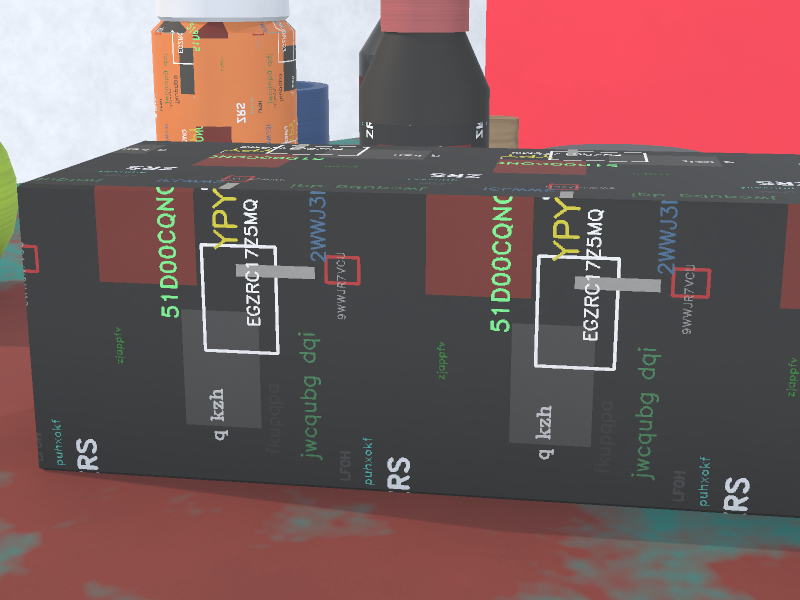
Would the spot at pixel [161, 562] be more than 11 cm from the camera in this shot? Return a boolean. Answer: true
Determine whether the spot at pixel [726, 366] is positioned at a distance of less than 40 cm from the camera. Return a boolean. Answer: true
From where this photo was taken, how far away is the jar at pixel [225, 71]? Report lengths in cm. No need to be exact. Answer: about 58 cm
